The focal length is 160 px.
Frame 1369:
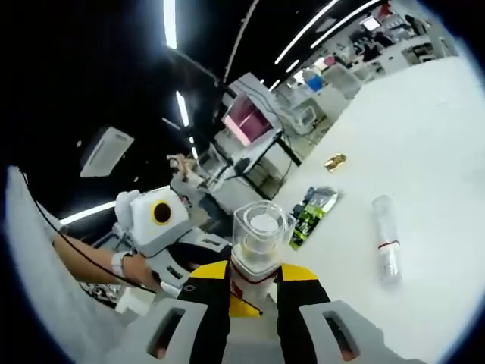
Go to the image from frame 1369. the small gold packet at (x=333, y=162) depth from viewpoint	39.8 centimeters
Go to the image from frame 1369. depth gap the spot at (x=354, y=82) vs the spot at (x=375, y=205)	100.7 centimeters
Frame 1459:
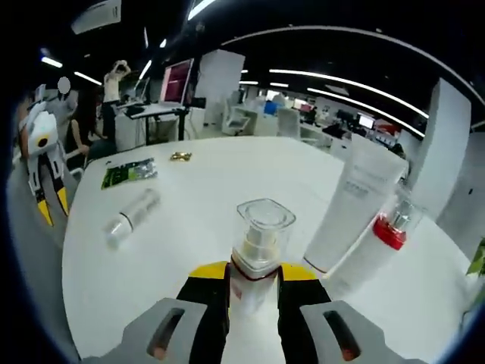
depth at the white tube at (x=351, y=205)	12.7 centimeters
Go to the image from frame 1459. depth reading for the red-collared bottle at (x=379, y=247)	10.3 centimeters
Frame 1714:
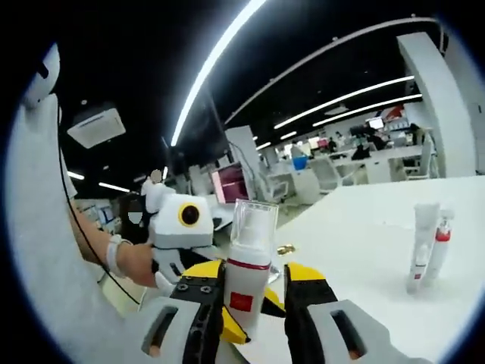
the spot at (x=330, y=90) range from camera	331.5 centimeters
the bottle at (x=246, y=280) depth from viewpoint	8.9 centimeters
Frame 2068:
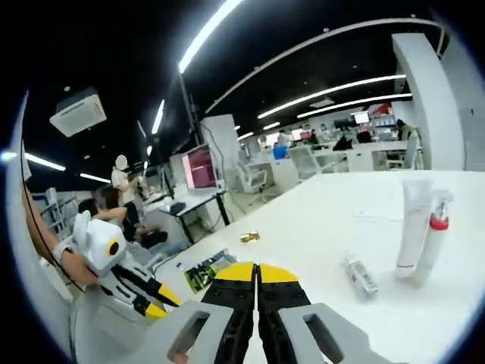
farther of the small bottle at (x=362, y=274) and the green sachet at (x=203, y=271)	The green sachet
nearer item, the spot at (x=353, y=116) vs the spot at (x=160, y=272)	The spot at (x=160, y=272)
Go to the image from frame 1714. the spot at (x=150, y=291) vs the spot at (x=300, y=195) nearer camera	The spot at (x=150, y=291)
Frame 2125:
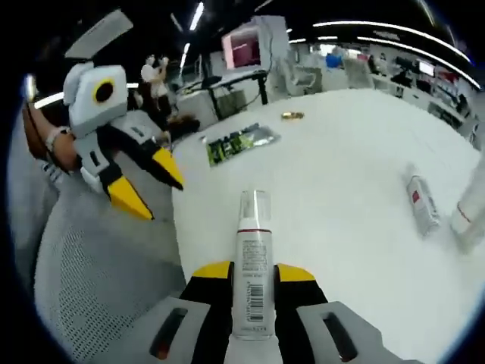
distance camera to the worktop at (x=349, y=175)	21.0 centimeters
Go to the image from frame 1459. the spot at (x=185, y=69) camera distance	52.9 centimeters
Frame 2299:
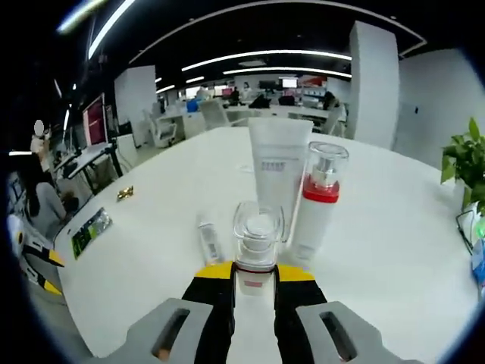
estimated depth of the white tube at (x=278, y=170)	15.2 centimeters
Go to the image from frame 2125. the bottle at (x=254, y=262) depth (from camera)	9.8 centimeters
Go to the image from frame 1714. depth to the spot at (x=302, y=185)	288.8 centimeters
